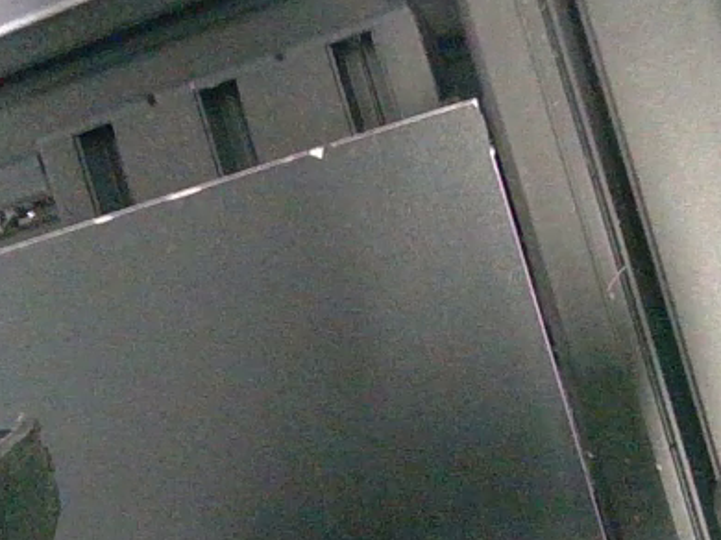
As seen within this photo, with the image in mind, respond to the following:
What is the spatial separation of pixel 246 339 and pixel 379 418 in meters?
0.028

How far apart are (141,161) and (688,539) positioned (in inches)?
4.98

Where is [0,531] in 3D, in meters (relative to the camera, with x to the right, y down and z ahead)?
(-0.041, 0.030, 0.085)

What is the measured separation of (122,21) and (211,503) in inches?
4.74

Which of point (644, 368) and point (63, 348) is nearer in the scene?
point (644, 368)

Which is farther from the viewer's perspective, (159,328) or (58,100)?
(58,100)

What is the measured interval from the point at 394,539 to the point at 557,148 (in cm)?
7.6

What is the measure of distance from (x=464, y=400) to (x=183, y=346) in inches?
2.09

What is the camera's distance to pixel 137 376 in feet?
0.462

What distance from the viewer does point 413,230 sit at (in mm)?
127

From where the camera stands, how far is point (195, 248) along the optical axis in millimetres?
135

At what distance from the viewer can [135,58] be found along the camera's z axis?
18.8 centimetres

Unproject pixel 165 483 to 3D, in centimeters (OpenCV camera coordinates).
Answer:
(-3.8, 4.1, 14.3)

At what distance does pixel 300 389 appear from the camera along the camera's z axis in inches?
5.31

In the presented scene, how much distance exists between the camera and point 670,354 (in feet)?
0.401

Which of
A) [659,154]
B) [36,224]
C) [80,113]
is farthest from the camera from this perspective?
[80,113]

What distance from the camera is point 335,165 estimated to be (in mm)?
128

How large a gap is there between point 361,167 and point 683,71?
0.055 metres

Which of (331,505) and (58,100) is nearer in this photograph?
(331,505)

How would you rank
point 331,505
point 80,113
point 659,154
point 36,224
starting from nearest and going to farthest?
1. point 659,154
2. point 331,505
3. point 36,224
4. point 80,113

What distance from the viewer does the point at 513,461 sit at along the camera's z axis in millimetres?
129

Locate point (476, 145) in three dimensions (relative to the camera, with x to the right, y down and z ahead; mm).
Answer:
(20, -21, 123)

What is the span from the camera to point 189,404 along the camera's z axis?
14.0 centimetres
